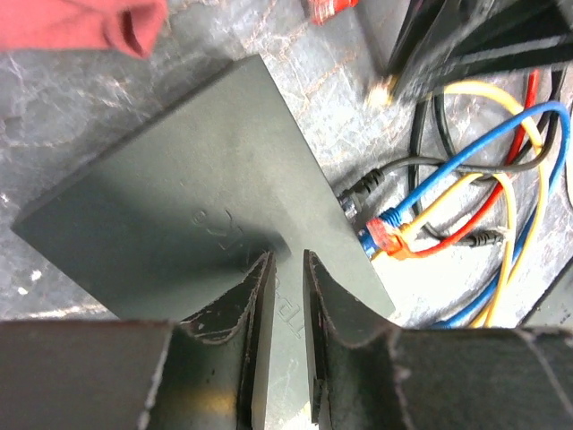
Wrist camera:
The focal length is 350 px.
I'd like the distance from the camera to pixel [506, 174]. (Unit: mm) 252 mm
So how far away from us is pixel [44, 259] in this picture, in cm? 13.2 cm
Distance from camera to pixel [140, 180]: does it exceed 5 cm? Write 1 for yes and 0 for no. 1
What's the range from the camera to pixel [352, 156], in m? 0.194 m
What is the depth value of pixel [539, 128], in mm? 282 mm
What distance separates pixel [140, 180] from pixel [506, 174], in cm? 24.7 cm
